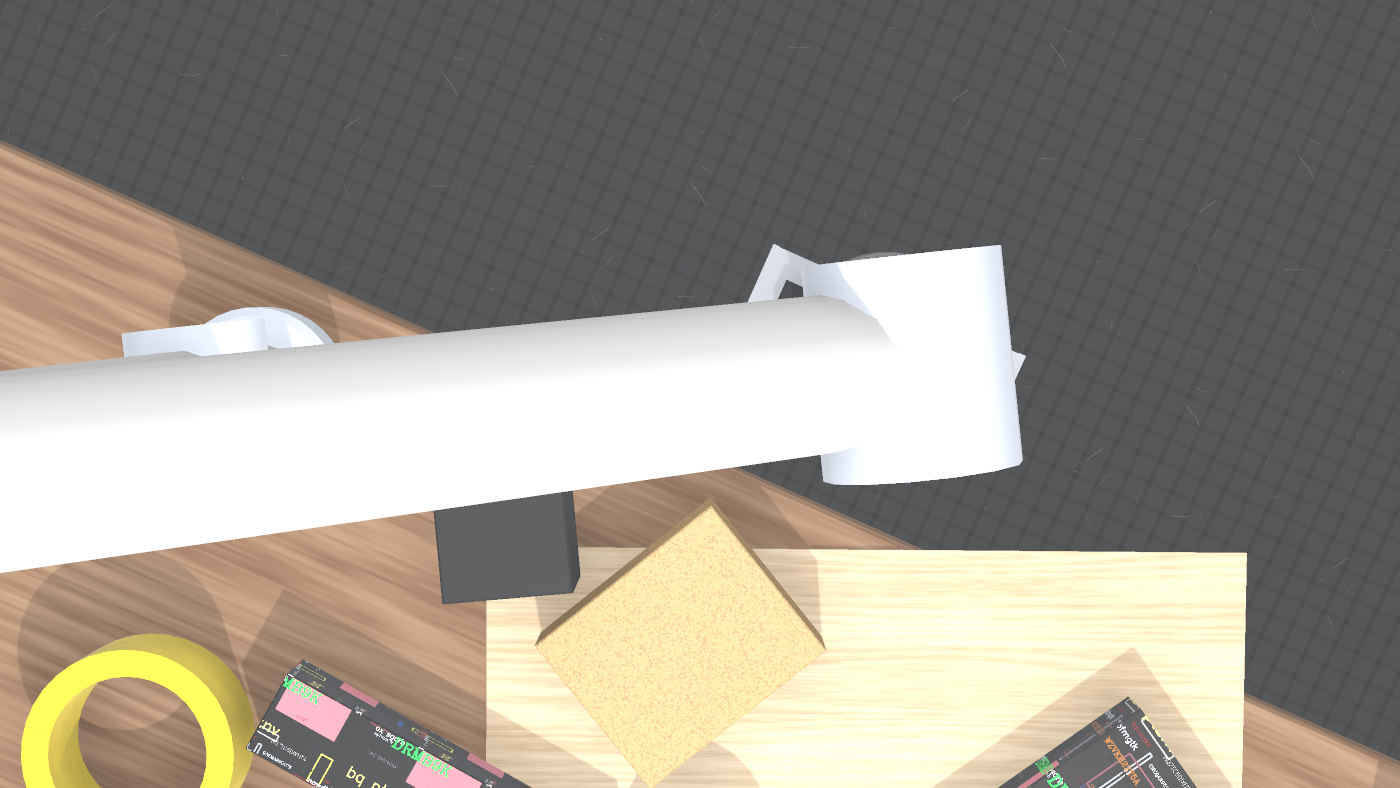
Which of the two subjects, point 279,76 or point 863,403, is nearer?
point 863,403

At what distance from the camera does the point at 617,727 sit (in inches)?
39.51

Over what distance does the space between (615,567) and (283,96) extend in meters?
0.98

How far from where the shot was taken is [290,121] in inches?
74.41

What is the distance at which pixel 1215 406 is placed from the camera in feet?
6.24

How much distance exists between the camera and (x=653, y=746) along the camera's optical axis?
1.00 meters

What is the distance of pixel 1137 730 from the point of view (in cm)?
101.6

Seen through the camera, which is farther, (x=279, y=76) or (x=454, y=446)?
(x=279, y=76)

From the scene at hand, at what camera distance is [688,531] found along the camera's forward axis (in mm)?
999

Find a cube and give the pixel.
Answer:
[508,549]

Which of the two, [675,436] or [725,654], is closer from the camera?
[675,436]

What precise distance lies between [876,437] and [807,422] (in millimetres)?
28

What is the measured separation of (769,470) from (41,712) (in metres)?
0.98

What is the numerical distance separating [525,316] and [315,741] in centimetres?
92.1

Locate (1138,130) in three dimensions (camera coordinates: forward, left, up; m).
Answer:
(1.889, -0.396, 0.238)

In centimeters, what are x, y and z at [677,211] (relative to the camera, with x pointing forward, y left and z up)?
(189.3, 2.0, 16.5)

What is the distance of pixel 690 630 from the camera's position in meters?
1.00

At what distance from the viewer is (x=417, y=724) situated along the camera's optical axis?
104.4 cm
